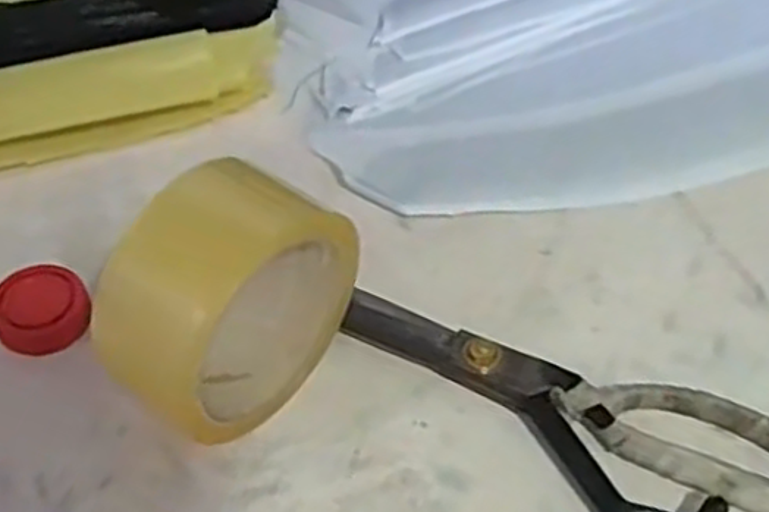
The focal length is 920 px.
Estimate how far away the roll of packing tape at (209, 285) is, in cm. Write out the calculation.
Opposite edges: (300, 193), (153, 413)
Physical span ~ 10.2 cm
Apparent span = sqrt((300 - 153)**2 + (413 - 193)**2) = 265 px
Depth = focal length * physical span / apparent span = 920 * 10.2 / 265 = 35.4 cm
